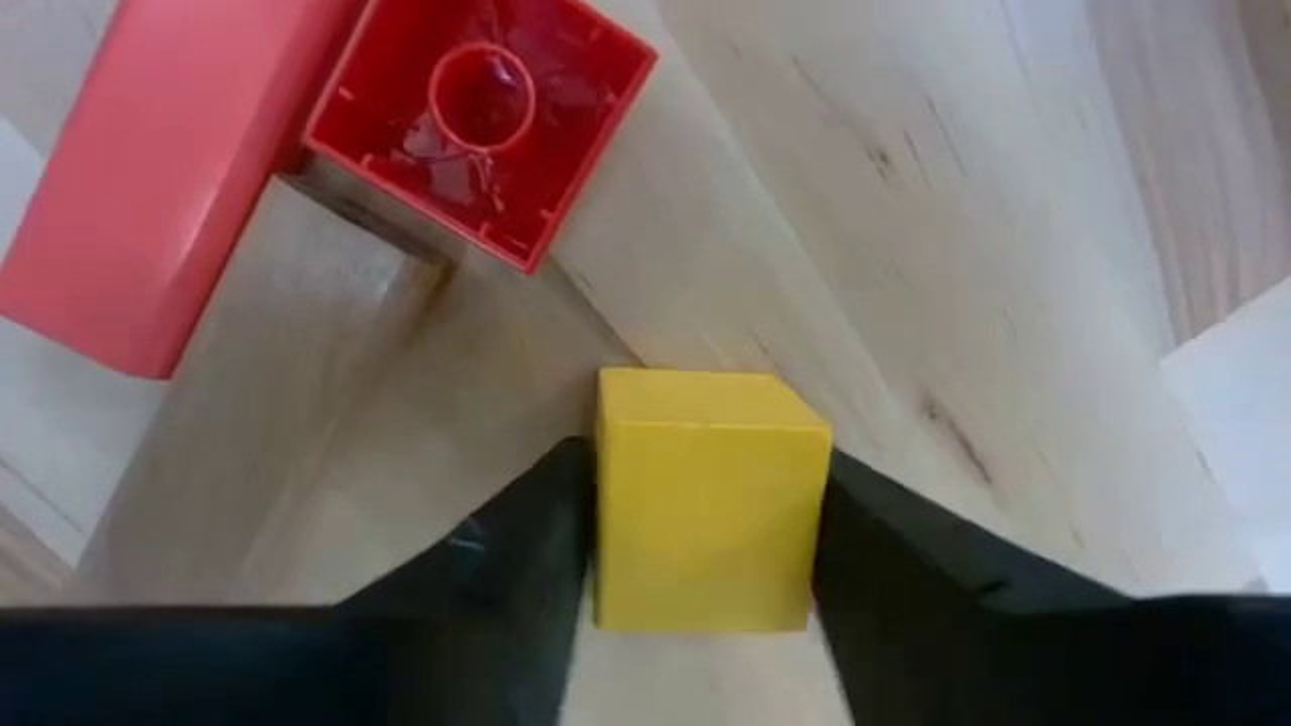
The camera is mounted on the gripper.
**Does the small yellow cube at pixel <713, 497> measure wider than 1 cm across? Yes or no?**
Yes

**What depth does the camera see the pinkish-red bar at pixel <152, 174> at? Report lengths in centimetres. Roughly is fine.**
8 cm

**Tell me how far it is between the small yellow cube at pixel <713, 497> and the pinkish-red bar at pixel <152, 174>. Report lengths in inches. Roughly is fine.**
3 in

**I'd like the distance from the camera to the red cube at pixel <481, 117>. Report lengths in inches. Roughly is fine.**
3 in

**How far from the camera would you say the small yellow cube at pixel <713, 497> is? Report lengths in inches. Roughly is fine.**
3 in

